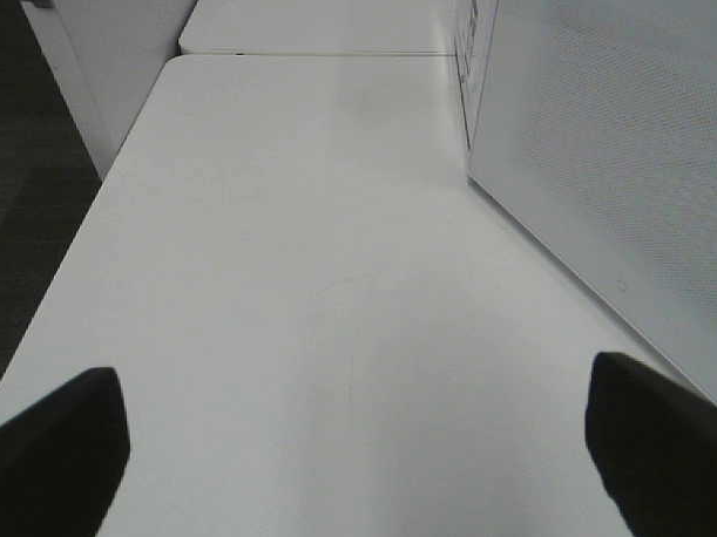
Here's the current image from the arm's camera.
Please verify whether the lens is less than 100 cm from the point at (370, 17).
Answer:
yes
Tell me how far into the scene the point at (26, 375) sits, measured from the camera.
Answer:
41.5 cm
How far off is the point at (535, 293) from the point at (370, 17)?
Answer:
47.4 cm
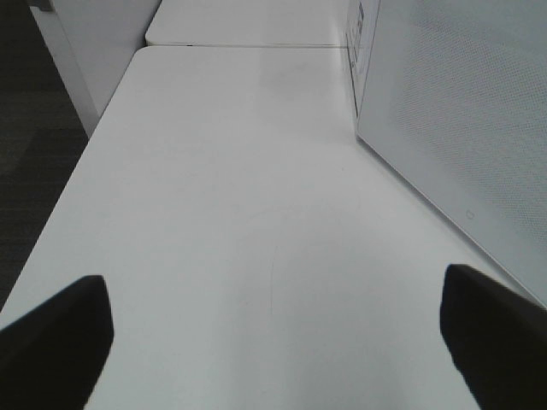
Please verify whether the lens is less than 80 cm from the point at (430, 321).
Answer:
yes
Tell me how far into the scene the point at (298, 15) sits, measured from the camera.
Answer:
76.6 cm
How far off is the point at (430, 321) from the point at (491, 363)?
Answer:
30.3 cm
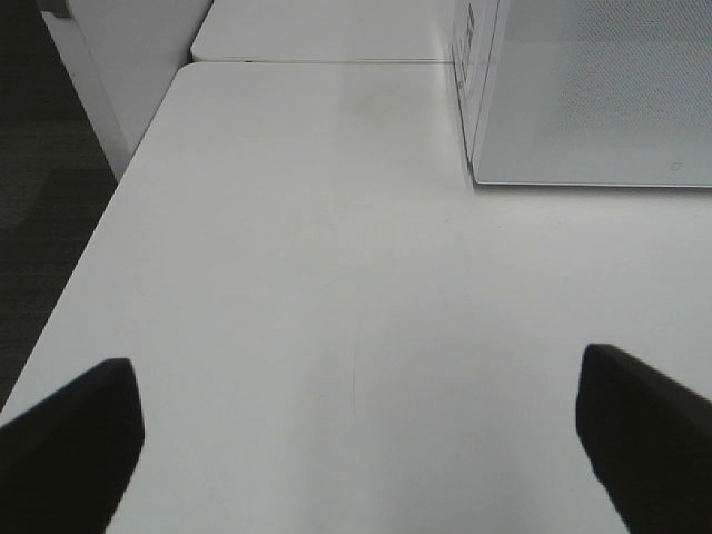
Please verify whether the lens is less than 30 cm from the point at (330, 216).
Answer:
no
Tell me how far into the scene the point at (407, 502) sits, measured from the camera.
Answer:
33.9 cm
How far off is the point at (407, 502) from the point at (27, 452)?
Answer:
29.8 cm
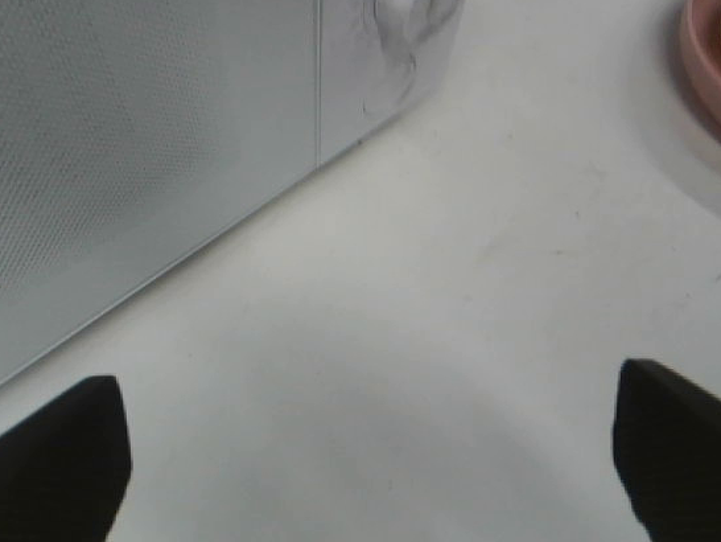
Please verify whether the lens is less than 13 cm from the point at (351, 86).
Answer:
no
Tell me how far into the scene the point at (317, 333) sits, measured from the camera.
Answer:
31.5 cm
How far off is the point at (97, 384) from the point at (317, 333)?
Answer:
20.4 cm
